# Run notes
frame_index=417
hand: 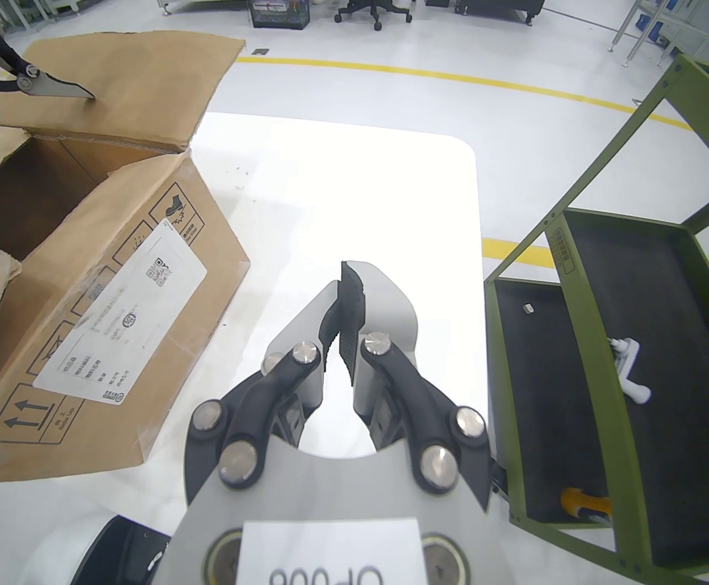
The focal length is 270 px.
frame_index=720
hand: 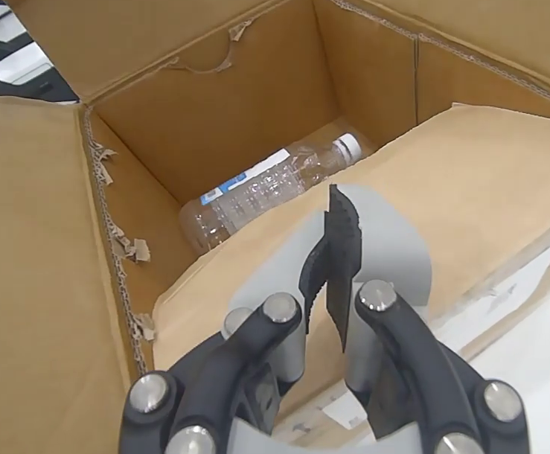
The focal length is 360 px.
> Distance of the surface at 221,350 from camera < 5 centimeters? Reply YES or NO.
NO
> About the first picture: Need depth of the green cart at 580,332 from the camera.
47.1 centimeters
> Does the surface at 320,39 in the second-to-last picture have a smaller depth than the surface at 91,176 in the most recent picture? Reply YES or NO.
NO
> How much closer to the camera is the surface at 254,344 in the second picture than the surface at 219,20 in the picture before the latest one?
218.8 centimeters
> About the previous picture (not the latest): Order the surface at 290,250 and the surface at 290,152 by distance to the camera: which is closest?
the surface at 290,250
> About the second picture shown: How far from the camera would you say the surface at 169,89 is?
33.4 centimeters
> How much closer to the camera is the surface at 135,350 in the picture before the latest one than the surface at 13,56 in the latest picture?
159.9 centimeters
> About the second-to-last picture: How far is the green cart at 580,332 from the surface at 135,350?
67.0 centimeters
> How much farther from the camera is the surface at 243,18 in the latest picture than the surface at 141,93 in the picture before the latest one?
10.4 centimeters
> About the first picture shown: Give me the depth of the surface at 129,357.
19.6 centimeters
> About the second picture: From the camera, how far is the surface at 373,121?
34.0 centimeters
